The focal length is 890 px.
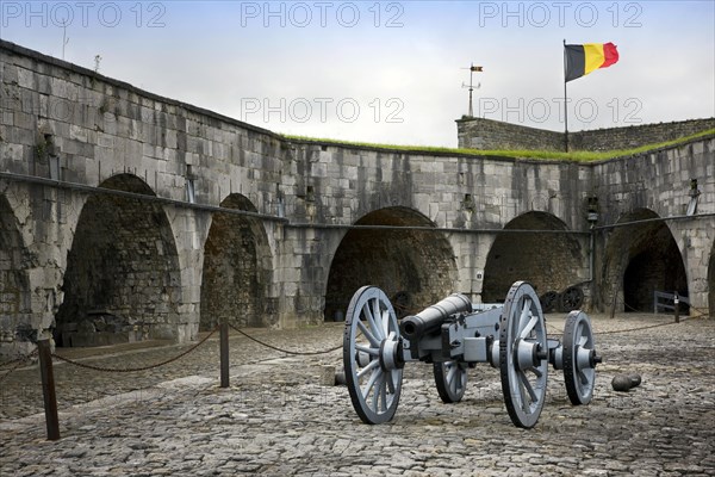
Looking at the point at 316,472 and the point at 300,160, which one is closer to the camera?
the point at 316,472

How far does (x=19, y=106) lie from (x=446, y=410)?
711cm

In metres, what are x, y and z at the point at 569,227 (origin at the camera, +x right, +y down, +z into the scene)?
(5.42, -0.29, 22.78)

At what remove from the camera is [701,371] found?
10133mm

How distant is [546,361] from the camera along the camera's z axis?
23.0 ft

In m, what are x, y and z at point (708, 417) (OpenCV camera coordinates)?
(2.79, 1.42, 7.07)

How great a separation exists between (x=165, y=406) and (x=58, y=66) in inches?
238

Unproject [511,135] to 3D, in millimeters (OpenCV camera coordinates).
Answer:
(4488, -2998, 25875)

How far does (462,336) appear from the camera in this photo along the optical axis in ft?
23.6

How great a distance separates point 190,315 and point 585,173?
39.8ft

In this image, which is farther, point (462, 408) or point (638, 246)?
point (638, 246)

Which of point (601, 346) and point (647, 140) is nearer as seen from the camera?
point (601, 346)

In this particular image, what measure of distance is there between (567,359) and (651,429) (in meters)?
0.97

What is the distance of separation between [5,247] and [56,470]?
21.4 ft

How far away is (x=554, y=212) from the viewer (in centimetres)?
2258

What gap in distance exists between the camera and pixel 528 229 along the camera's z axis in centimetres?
2341

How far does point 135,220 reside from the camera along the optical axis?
14.8 metres

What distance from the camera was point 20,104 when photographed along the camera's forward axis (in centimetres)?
1144

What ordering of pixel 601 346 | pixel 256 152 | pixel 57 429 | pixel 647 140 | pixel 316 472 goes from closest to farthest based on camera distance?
pixel 316 472 → pixel 57 429 → pixel 601 346 → pixel 256 152 → pixel 647 140

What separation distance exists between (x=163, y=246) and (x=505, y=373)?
9724mm

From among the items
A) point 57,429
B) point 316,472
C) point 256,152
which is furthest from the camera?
point 256,152

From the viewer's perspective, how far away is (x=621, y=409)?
757 centimetres

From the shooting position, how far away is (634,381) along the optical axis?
8.75 meters
